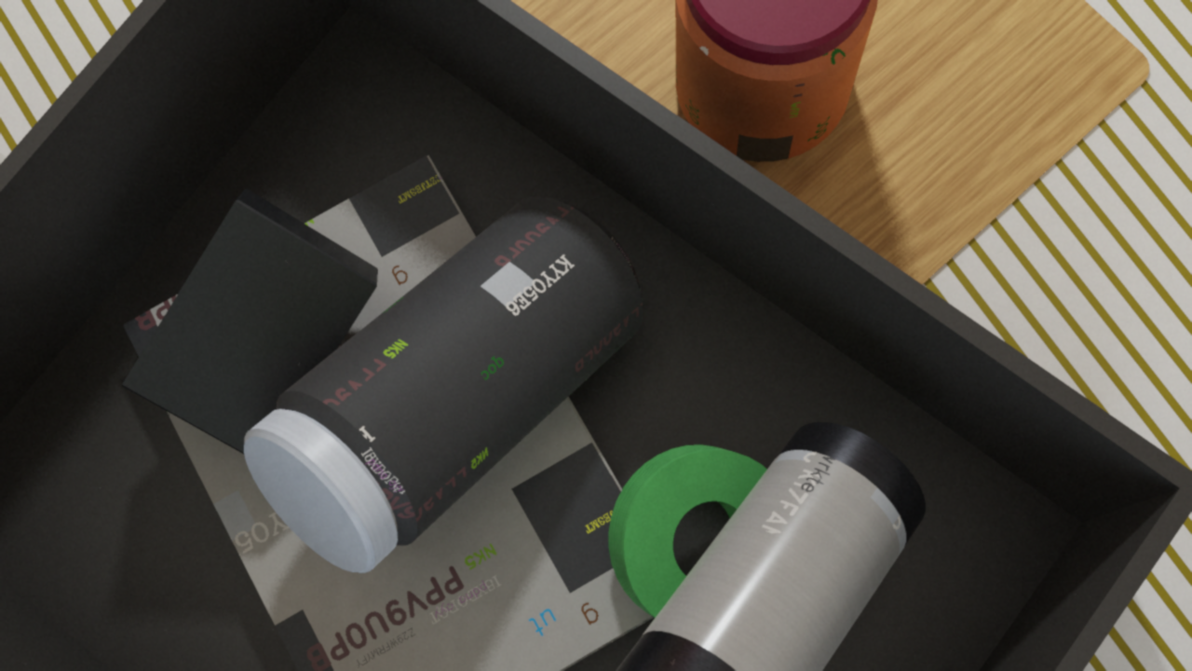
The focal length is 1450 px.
Question: I'd like the distance from the camera to the spot at pixel (x=644, y=618). Give it in m. Tell me briefly.
Answer: Roughly 0.564 meters.

Question: which is nearer, the spot at pixel (x=224, y=468) or the jar @ (x=444, y=382)
Answer in a sentence.
Answer: The nearer one is the jar @ (x=444, y=382).

Question: How long would a straight line from the jar @ (x=444, y=382) to the spot at pixel (x=810, y=571) be in m? Tell me briefly.
Answer: Close to 0.142 meters.

Question: Find the distance between the spot at pixel (x=224, y=468) and the box @ (x=250, y=321). Give it in m. Tell me briefly.
Answer: Around 0.077 meters.

Question: how far away is the spot at pixel (x=1003, y=402) from the camera in this shot
Give it in m. Tell me briefly.
Answer: Maybe 0.517 meters.

Question: What is the depth value of the box @ (x=250, y=321) in m? Tell me briefly.
Answer: Approximately 0.543 meters.

Question: please estimate depth for the spot at pixel (x=810, y=571)
Give it in m. Tell me briefly.
Answer: Roughly 0.487 meters.

